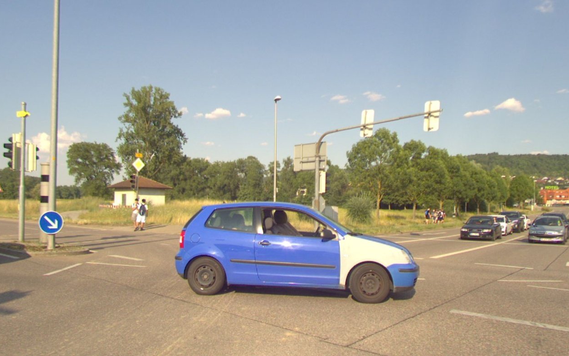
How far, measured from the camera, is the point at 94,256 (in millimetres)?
11897

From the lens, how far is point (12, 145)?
1341cm

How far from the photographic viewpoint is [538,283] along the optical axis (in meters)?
9.11

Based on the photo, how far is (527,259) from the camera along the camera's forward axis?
567 inches

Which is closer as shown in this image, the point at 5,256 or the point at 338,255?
the point at 338,255

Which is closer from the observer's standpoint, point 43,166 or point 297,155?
point 43,166

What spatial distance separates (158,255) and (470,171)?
61.6 metres

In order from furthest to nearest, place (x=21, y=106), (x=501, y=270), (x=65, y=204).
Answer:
1. (x=65, y=204)
2. (x=21, y=106)
3. (x=501, y=270)

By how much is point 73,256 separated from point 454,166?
53.9 meters

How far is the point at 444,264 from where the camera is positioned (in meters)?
12.1

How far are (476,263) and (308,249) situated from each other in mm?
8122

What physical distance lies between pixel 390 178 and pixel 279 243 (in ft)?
112

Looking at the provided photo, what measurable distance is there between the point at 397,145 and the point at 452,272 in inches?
1295

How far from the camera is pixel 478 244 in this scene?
72.4 feet

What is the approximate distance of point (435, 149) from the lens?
5094 centimetres

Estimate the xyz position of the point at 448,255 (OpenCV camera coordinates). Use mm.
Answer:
(5482, 2526, 15321)

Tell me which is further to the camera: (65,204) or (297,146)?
(65,204)

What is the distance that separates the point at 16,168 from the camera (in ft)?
45.2

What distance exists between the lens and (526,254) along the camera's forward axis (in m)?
16.6

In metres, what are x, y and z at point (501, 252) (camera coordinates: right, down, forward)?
(8.16, 2.73, 17.28)

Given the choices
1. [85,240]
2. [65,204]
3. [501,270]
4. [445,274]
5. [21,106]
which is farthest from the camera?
[65,204]

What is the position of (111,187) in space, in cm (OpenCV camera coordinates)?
(-2345, 129, 6036)

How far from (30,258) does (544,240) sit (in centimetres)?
2330
